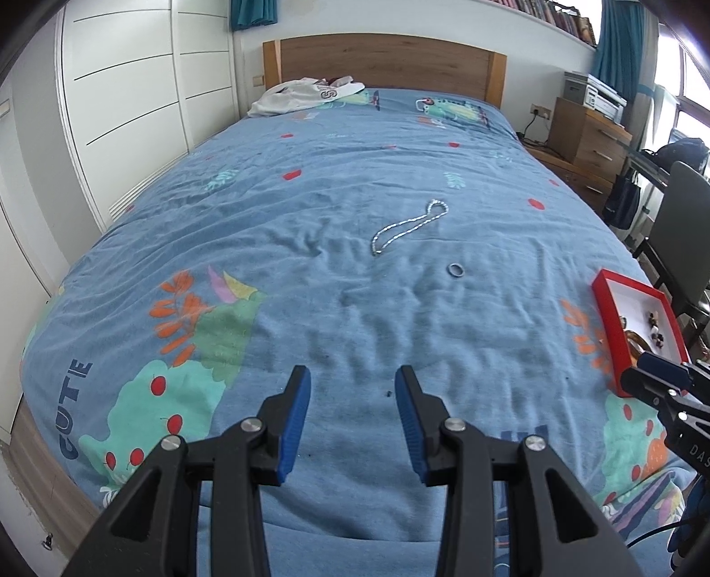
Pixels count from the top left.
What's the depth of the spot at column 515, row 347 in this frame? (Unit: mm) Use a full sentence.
The distance between the lens and the spot at column 515, row 347 is 259 mm.
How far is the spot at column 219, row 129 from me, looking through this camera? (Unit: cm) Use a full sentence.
From the viewpoint of this photo, the spot at column 219, row 129 is 143.1 cm away.
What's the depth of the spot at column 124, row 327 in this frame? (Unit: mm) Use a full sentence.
Measured from the camera, the spot at column 124, row 327 is 276 mm away.
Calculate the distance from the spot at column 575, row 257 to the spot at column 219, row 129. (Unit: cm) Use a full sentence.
The spot at column 219, row 129 lies at a distance from the spot at column 575, row 257 of about 192.8 cm.
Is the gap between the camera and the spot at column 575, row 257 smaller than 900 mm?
yes
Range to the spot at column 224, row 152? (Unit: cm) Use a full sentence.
Seen from the camera, the spot at column 224, row 152 lies at a depth of 71.6 cm.
